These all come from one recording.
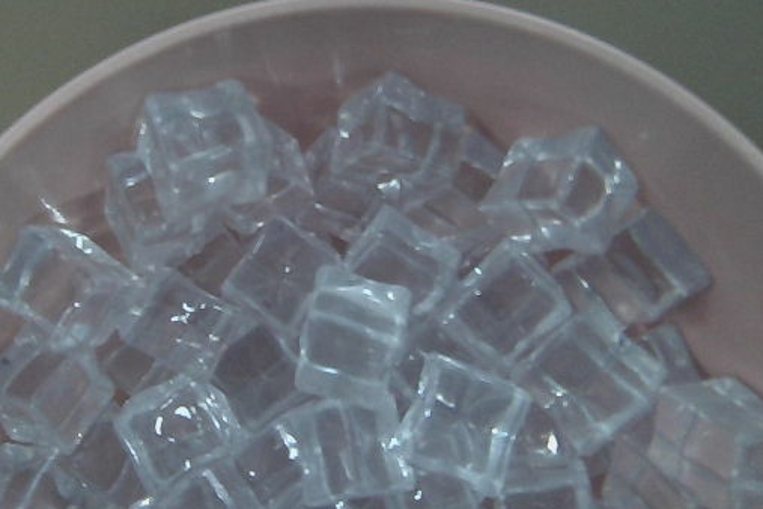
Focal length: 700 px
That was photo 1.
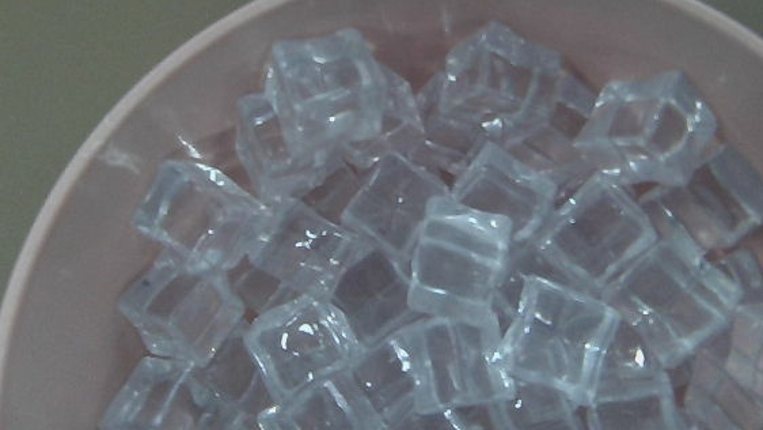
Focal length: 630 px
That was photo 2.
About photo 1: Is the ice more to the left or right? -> right
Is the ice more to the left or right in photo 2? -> right
